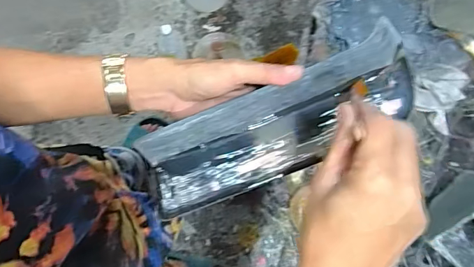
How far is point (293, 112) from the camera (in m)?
0.372
